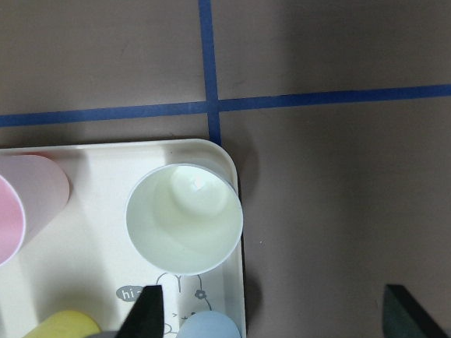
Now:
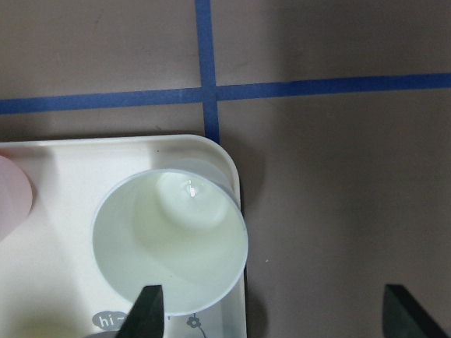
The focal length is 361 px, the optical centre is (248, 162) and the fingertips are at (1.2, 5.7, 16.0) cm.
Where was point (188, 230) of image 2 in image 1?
[195, 216]
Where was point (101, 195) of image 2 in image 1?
[125, 188]
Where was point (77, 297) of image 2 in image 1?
[103, 274]
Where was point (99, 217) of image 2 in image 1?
[127, 201]
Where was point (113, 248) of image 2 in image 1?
[138, 226]
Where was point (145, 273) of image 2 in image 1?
[162, 247]
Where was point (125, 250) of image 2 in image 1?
[149, 228]
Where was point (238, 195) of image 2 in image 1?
[236, 187]
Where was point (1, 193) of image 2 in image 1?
[47, 187]
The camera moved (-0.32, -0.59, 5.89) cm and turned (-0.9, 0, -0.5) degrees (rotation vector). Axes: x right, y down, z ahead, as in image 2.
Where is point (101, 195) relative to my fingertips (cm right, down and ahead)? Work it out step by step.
In image 1: (125, 188)
Lens distortion: small
Without the rotation = (125, 188) rotated by (0.9, 0, 0.5) degrees = (125, 181)
Shift in x = 125 - 101 = 24 px
Pixels from centre = 125 - 248 = -123 px
Depth = (focal length × move right - pixels from centre × move ahead) / shift = (361 × (-0.32) - (-123) × 5.89) / 24 = (-115.52 - (-724.47)) / 24 = 608.95 / 24 = 25.4 cm
Right of the camera = (x - centre x) × depth / focal length = (101 - 248) × 25.4 / 361 = -10.3 cm
Down from the camera = (y - centre y) × depth / focal length = (195 - 162) × 25.4 / 361 = 2.3 cm
From the fingertips = (right, down, depth) - fingertips = (-10.3, 2.3, 25.4) - (1.2, 5.7, 16.0) = (-11.5, -3.4, 9.4) cm
Between the fingers? no
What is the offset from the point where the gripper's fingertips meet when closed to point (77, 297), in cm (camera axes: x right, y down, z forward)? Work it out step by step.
In image 1: (103, 274)
Lens distortion: small
Without the rotation = (103, 274) rotated by (0.9, 0, 0.5) degrees = (103, 267)
Shift in y = 267 - 297 = -30 px
Pixels from centre = 267 - 162 = 105 px
Depth = (focal length × move down - pixels from centre × move ahead) / shift = (361 × (-0.59) - 105 × 5.89) / (-30) = (-212.99 - 618.45) / (-30) = -831.44 / (-30) = 27.7 cm
Right of the camera = (x - centre x) × depth / focal length = (77 - 248) × 27.7 / 361 = -13.1 cm
Down from the camera = (y - centre y) × depth / focal length = (297 - 162) × 27.7 / 361 = 10.4 cm
From the fingertips = (right, down, depth) - fingertips = (-13.1, 10.4, 27.7) - (1.2, 5.7, 16.0) = (-14.3, 4.7, 11.7) cm
Between the fingers? no
